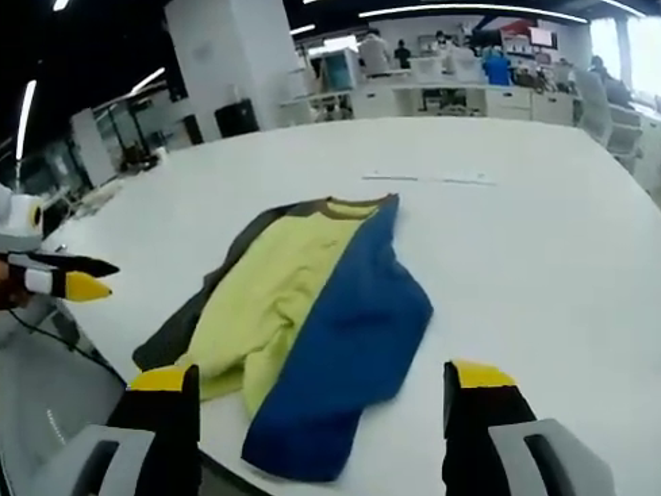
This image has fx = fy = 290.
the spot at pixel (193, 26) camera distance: 224.2 centimeters
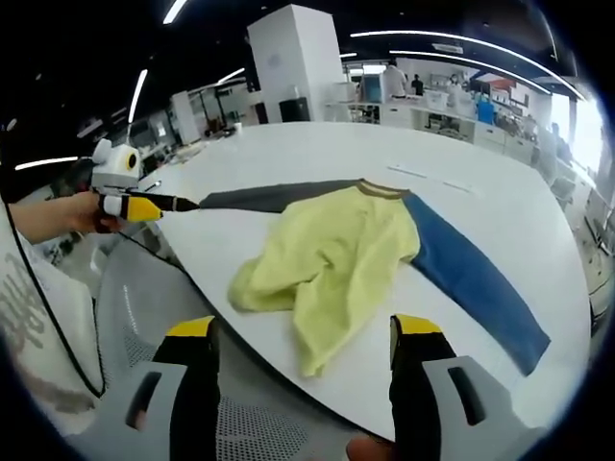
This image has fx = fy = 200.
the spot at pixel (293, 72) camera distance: 229.8 centimeters
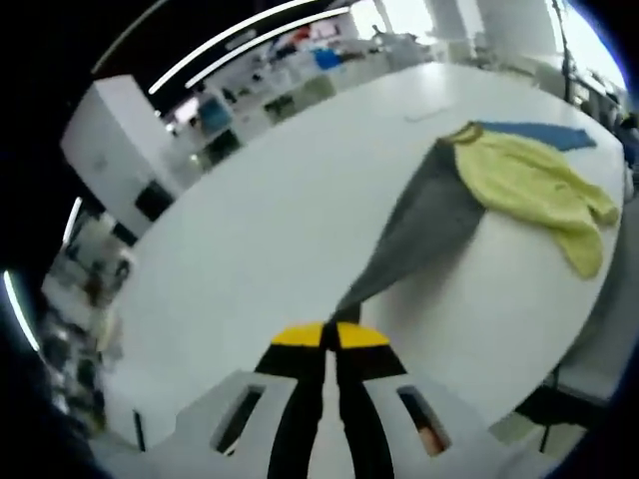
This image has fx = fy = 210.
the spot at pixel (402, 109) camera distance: 55.6 centimeters
